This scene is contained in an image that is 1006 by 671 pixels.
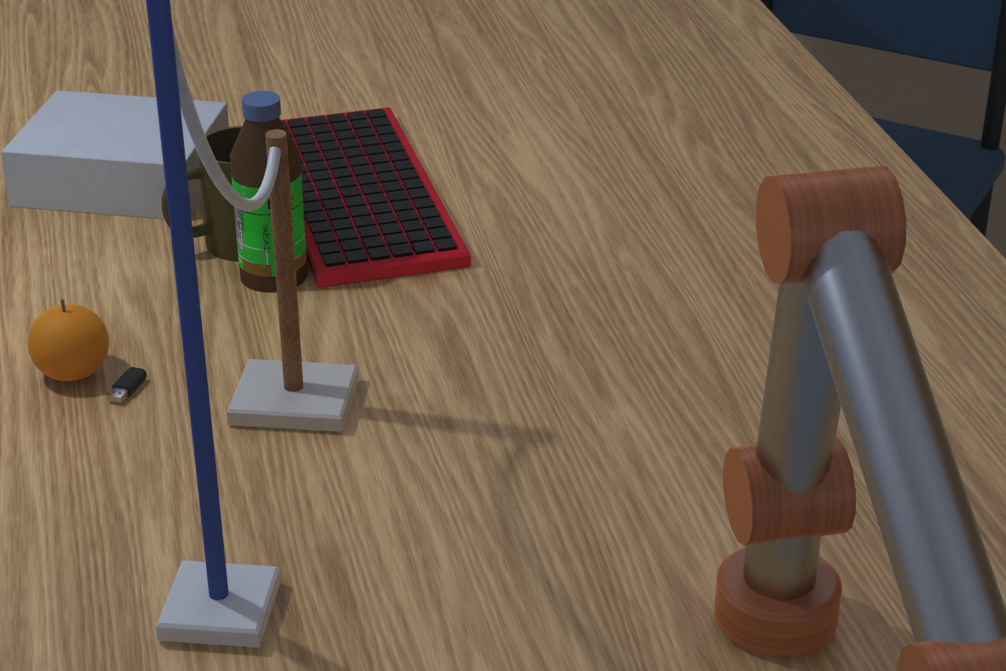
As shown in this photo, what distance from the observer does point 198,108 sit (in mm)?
1701

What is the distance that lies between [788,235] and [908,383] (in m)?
0.102

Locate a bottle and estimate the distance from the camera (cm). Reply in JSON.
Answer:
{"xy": [248, 184], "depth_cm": 147.7}

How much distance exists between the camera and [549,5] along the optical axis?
205.6 cm

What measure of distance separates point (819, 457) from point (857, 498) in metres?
0.217

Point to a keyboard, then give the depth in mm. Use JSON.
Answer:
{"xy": [369, 201], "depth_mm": 1626}

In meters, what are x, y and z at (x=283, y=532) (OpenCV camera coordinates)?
(-0.147, 0.132, 1.257)

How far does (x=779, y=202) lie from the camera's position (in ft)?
3.237

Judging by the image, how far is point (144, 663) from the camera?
1.145 metres

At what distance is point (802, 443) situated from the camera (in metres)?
1.074

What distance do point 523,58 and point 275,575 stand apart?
875 mm

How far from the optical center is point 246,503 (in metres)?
1.284

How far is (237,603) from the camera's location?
1171mm

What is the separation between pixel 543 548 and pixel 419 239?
1.333 feet

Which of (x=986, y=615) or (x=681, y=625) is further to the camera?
(x=681, y=625)

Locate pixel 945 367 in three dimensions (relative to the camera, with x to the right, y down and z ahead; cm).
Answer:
(33.8, 2.4, 143.1)

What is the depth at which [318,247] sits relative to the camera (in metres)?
1.558

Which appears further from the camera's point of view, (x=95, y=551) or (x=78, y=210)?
(x=78, y=210)

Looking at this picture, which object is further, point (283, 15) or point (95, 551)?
point (283, 15)
